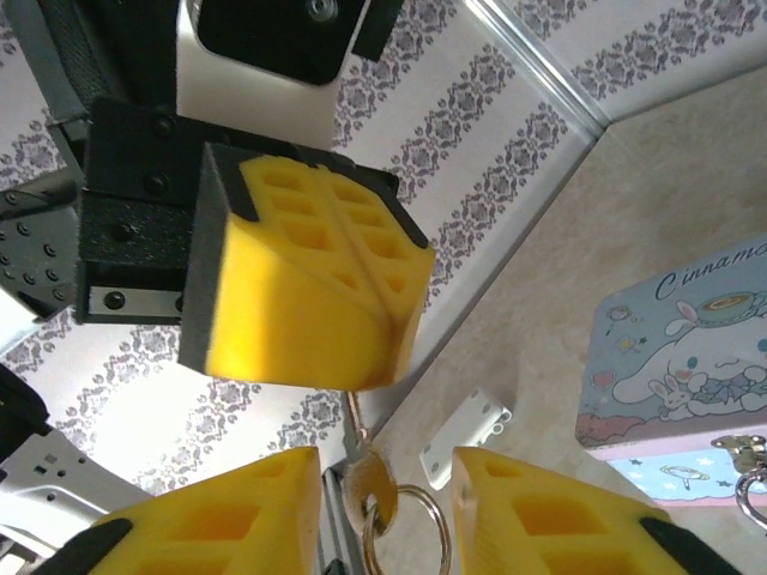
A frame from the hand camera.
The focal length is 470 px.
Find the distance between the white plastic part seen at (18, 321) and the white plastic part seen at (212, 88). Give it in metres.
0.200 metres
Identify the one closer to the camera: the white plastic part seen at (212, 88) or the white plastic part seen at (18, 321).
The white plastic part seen at (212, 88)
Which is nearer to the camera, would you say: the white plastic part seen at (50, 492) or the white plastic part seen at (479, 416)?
The white plastic part seen at (50, 492)
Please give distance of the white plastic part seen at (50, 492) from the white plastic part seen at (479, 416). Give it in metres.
0.368 metres
